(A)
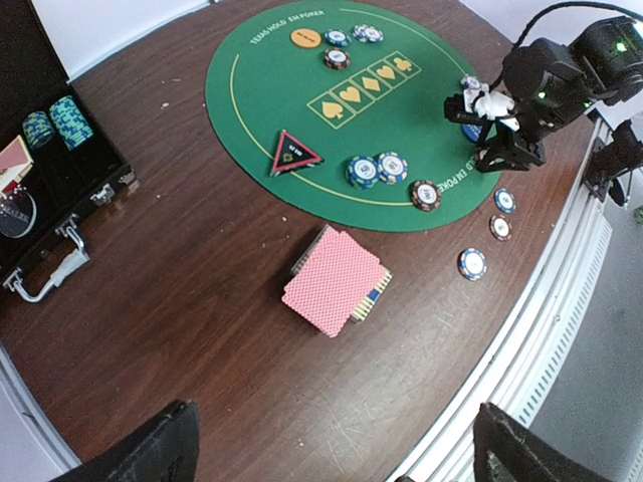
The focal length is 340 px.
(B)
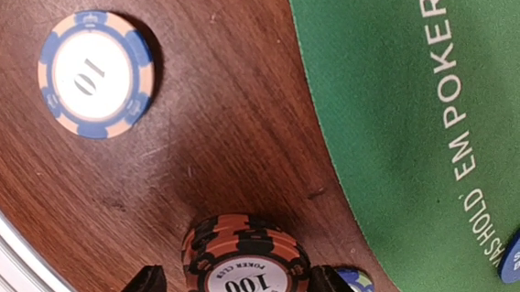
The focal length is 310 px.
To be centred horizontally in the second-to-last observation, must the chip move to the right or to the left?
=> Left
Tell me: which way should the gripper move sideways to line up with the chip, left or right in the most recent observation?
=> Left
